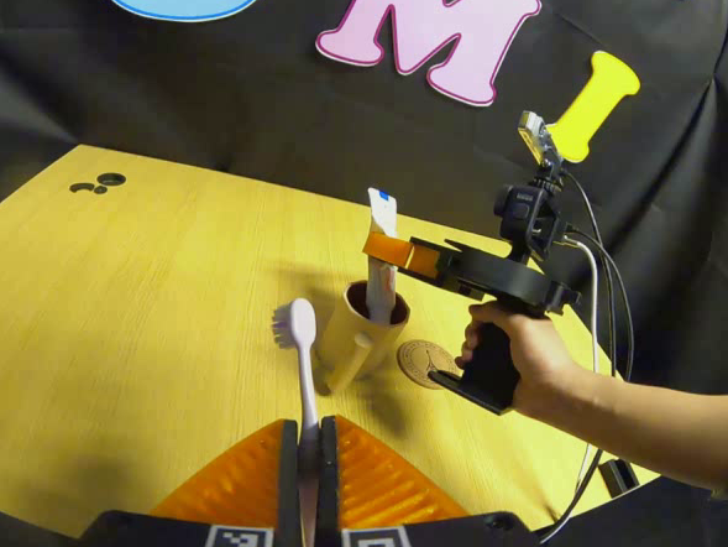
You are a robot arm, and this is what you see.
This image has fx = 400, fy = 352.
The desktop seen at 79,340 and the coaster seen at 424,361 sit about 41.5cm from each other.
The cup seen at 359,334 and the surface at 375,154 sit about 47.1cm from each other.
The surface at 98,379 and the surface at 597,383 sit about 42.6cm from each other.
The surface at 94,118 and the surface at 373,140 sit about 54.6cm from each other.
The surface at 617,386 and the surface at 323,324 sit about 35.8cm from each other.
In this image, the depth of the desktop seen at 79,340 is roughly 32.5cm.
The estimated depth of the coaster seen at 424,361 from the camera is 50.8cm.
The picture puts the surface at 617,386 at a depth of 23.6cm.
